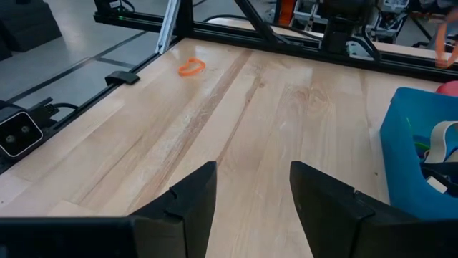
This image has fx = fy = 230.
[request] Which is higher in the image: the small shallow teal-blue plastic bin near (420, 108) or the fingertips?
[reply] The small shallow teal-blue plastic bin near (420, 108)
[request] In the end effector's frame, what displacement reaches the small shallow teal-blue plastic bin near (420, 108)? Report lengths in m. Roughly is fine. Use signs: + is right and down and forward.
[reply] 0.26, 0.03, 0.22
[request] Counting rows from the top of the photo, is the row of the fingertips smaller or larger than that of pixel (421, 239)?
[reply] Smaller
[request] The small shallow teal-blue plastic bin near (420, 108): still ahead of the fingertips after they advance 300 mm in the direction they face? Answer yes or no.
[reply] No
